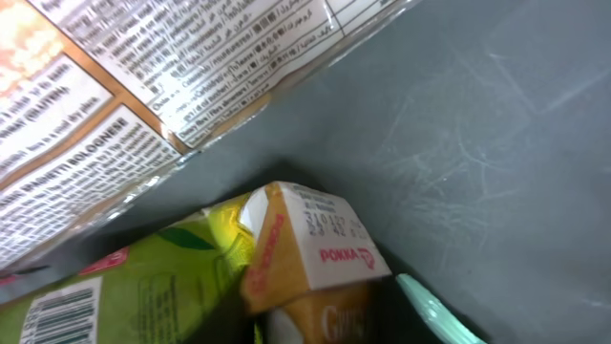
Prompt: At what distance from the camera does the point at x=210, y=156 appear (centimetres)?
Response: 11.6 cm.

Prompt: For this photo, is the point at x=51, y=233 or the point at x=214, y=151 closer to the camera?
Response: The point at x=51, y=233.

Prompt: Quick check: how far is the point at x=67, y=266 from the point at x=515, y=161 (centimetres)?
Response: 18.2 cm.

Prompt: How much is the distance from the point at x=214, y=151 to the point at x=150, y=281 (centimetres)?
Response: 4.9 cm.

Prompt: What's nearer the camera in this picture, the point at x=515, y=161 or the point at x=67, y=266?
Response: The point at x=515, y=161.

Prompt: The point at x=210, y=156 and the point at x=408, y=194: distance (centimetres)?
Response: 7.4 cm.

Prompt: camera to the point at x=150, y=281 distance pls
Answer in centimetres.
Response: 8.7 cm.

